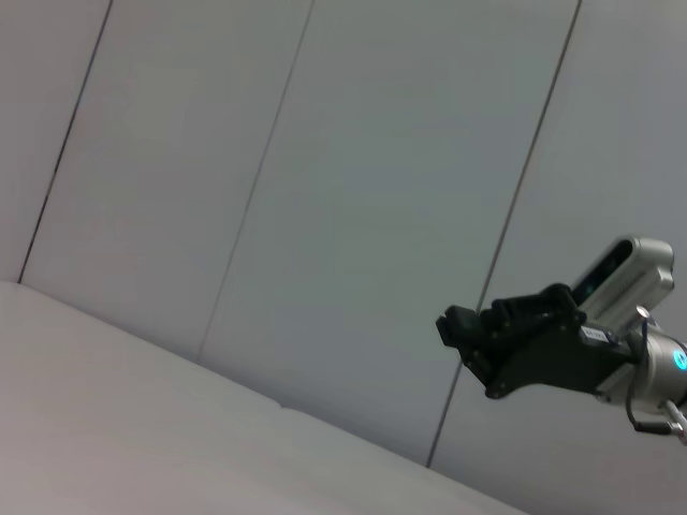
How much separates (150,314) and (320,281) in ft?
1.002

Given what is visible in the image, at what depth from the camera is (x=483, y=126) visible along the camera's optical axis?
88.8 centimetres

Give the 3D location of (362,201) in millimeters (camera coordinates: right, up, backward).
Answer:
(37, 88, -946)

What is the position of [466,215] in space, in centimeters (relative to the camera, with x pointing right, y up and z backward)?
(17.4, 6.3, -88.1)

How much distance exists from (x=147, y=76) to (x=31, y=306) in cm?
43.0

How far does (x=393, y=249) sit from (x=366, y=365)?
0.546 ft

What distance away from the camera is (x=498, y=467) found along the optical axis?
2.704 ft

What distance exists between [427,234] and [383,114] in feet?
0.634

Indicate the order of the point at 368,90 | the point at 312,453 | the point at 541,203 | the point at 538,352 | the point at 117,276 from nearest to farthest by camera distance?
the point at 538,352, the point at 312,453, the point at 541,203, the point at 368,90, the point at 117,276

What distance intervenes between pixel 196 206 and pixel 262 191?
0.120 m

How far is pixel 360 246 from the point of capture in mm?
938

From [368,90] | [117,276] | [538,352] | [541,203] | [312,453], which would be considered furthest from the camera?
[117,276]

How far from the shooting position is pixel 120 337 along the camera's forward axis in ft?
3.280

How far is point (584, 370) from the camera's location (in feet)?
1.464

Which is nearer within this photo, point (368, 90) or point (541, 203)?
point (541, 203)

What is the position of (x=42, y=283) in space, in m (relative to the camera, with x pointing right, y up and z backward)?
(-0.515, -0.038, -1.155)

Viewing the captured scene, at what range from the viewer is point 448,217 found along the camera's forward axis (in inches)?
35.08

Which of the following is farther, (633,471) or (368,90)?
(368,90)

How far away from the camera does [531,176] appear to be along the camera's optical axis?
0.853 metres

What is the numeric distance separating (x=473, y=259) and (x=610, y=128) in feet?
0.763

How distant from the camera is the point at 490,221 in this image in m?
0.867

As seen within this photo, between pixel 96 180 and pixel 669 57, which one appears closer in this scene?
pixel 669 57

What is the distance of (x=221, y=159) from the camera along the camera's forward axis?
1.054 metres
